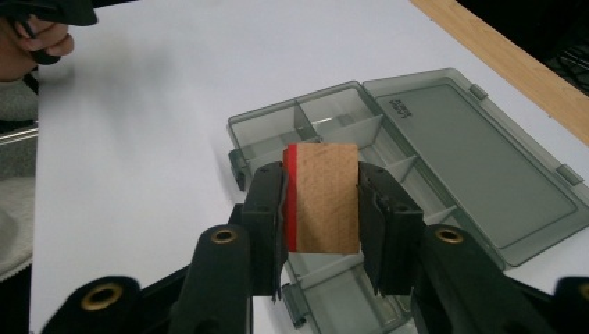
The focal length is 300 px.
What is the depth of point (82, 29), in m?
0.393
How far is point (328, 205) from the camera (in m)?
0.088
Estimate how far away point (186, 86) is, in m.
0.339
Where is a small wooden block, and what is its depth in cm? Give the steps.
Position in the image: (322, 196)
Endpoints: (320, 144), (320, 252)
Size in pixels = 252 - 144 = 108 px
Actual size ≈ 3.2 cm
Depth = focal length * actual size / size in pixels = 300 * 3.2 / 108 = 8.9 cm
